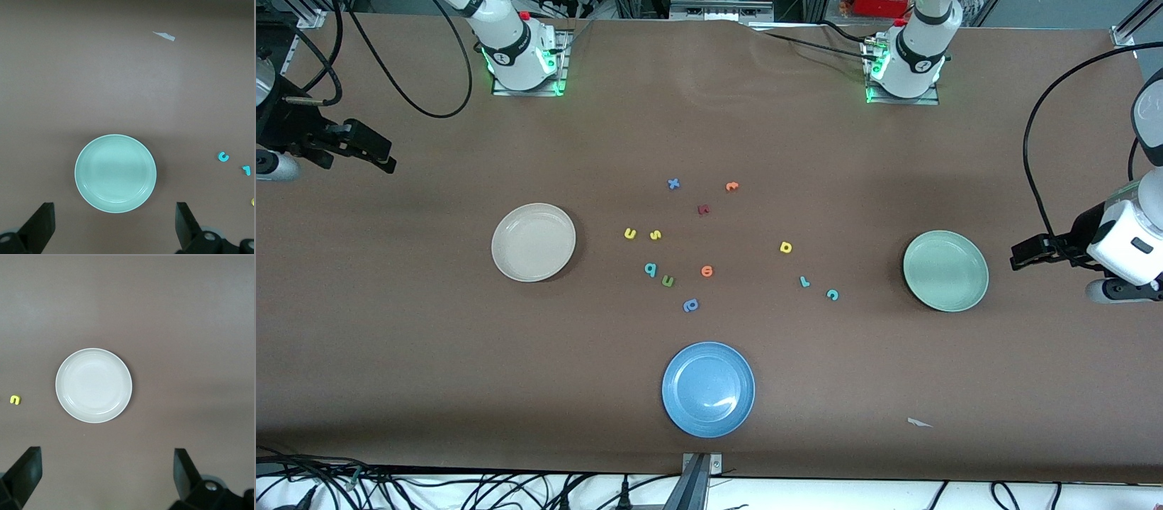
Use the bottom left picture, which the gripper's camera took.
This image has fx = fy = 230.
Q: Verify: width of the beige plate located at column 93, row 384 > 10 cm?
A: Yep.
